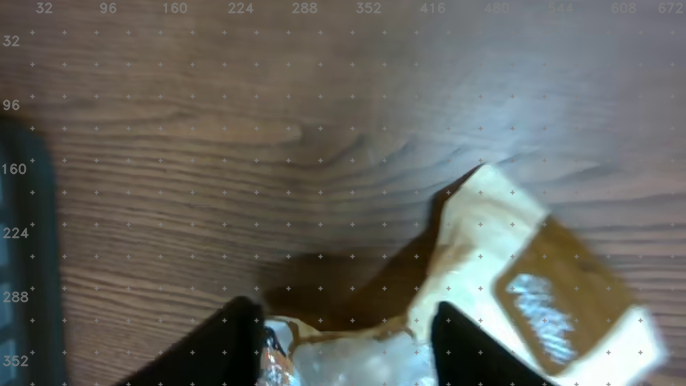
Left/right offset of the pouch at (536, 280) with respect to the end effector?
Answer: Right 97 millimeters
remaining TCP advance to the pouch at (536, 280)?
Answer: 66 millimeters
